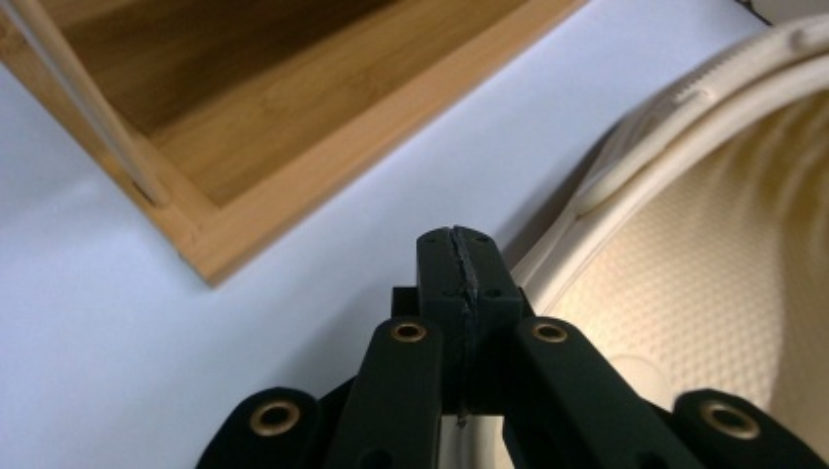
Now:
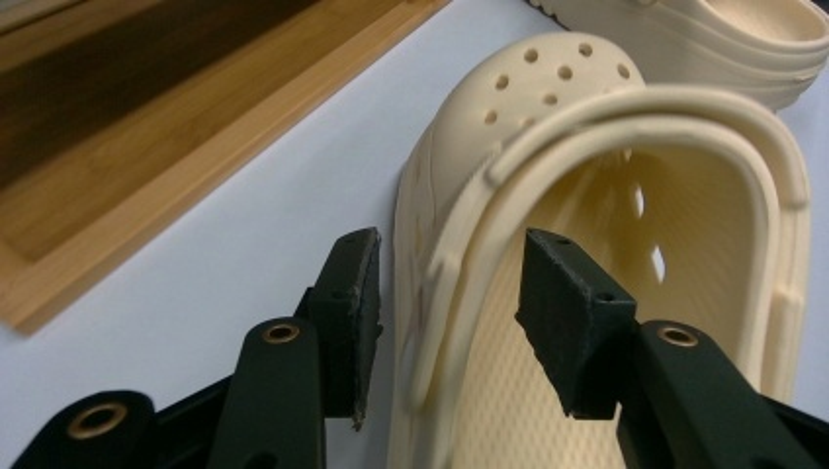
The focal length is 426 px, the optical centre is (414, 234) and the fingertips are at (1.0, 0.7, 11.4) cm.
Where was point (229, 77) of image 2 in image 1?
[402, 26]
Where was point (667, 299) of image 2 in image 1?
out of view
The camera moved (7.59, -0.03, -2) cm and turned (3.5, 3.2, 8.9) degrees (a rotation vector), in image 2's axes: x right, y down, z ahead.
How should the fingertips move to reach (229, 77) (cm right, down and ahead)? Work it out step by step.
In image 1: (402, 26)
Lens distortion: small
With the camera's turn undone = (402, 26) rotated by (-3.5, -3.2, -8.9) degrees = (349, 62)
Shift in x = 349 - 229 = 120 px
Pixels from centre = 349 - 414 = -65 px
Depth = (focal length * move right - pixels from centre * move ahead) / shift = (426 * 7.59 - (-65) * (-2)) / 120 = (3233.34 - 130) / 120 = 3103.34 / 120 = 25.9 cm
Right of the camera = (x - centre x) * depth / focal length = (229 - 414) * 25.9 / 426 = -11.2 cm
Down from the camera = (y - centre y) * depth / focal length = (77 - 234) * 25.9 / 426 = -9.5 cm
From the fingertips = (right, down, depth) - fingertips = (-11.2, -9.5, 25.9) - (1.0, 0.7, 11.4) = (-12.2, -10.2, 14.5) cm
If I closed now, would that point be between the fingertips? no
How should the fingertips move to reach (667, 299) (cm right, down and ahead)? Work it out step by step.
In image 1: out of view, so can't triangulate
Estimated depth ≈ 16.2 cm
Right of the camera = (x - centre x) * depth / focal length = (667 - 414) * 16.2 / 426 = 9.6 cm
Down from the camera = (y - centre y) * depth / focal length = (299 - 234) * 16.2 / 426 = 2.5 cm
From the fingertips = (right, down, depth) - fingertips = (9.6, 2.5, 16.2) - (1.0, 0.7, 11.4) = (8.6, 1.8, 4.8) cm
If I closed now, would that point be between the fingertips? no
